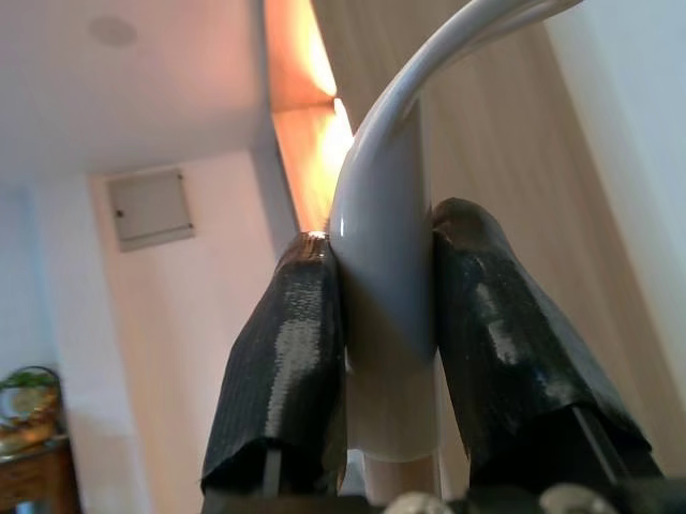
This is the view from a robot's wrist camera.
Input: Check whether the distance from the camera to pixel x=649, y=347 is below 20in. True or false?
Output: False.
Input: closer to camera: pixel x=668, y=245 or pixel x=437, y=60?
Output: Pixel x=437, y=60.
Input: How far from pixel x=468, y=110 is pixel x=600, y=62? Round it.
Output: 9in.
Input: Please determine how far apart pixel x=649, y=347 and pixel x=348, y=185 are. Round it.
Output: 35in.
